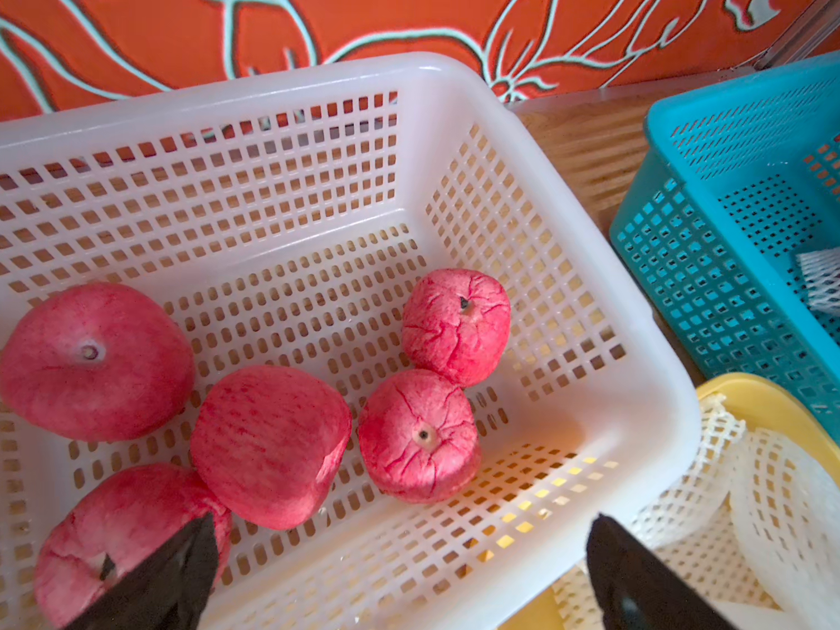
Q1. Which vertical edge of the frame is not the closest one to the white basket at pixel x=275, y=198, left or right?
A1. right

Q2. To centre the yellow tray at pixel x=761, y=405 in a zoomed-in view, which direction should the image itself be dragged, left or right?
A2. left

